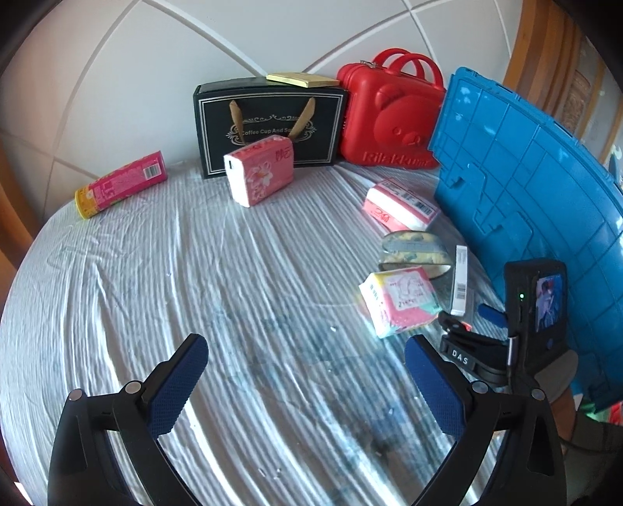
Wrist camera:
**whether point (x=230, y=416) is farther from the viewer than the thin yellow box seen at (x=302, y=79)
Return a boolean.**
False

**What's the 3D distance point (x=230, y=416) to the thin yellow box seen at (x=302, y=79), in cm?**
50.6 cm.

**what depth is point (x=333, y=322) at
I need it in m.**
0.290 m.

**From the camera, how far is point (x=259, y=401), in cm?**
22.3 cm.

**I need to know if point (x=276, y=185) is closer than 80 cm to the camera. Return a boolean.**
True

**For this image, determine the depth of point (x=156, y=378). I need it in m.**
0.069 m.

